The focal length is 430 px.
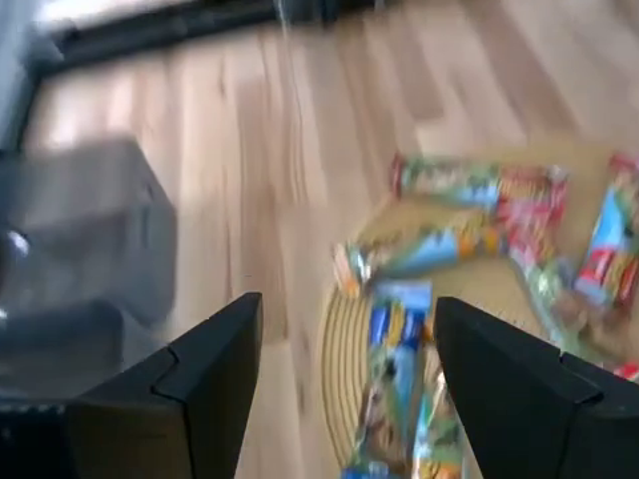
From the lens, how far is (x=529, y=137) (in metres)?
0.373

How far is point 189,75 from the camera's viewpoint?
496 millimetres

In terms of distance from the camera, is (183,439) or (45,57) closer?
(183,439)

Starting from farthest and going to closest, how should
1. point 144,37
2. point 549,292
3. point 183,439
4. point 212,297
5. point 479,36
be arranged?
point 144,37 > point 479,36 > point 212,297 > point 549,292 > point 183,439

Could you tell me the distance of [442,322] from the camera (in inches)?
3.99

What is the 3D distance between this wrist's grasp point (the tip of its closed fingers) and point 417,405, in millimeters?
180

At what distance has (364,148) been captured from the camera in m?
0.399

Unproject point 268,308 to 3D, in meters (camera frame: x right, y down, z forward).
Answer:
(-0.040, 0.054, 0.337)

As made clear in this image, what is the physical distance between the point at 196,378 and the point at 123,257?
0.356 meters

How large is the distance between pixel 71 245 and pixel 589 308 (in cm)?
42.8

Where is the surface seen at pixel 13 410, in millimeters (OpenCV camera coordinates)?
(-25, 14, 34)

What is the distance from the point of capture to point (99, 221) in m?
0.408

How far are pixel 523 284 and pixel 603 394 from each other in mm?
263

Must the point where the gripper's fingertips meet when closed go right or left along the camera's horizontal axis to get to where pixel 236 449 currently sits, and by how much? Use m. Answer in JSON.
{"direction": "left", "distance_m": 0.027}

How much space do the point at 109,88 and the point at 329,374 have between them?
16.78 inches

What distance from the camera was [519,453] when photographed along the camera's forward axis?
0.071 meters

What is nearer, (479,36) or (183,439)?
(183,439)

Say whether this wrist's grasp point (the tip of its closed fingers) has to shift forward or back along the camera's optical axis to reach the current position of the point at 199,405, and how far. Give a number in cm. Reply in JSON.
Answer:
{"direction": "back", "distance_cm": 4.6}

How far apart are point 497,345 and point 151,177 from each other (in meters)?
0.320

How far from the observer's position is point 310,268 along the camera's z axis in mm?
347

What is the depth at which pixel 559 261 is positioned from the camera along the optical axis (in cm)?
30.2

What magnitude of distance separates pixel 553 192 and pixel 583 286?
7.7cm

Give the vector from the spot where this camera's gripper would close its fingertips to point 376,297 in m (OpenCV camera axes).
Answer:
(0.031, 0.022, 0.206)

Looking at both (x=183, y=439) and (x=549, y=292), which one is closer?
(x=183, y=439)

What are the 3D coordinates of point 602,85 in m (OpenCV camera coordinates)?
(0.257, -0.139, 0.388)

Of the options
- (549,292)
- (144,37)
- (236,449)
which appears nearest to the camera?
(236,449)

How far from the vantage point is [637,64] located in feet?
1.290
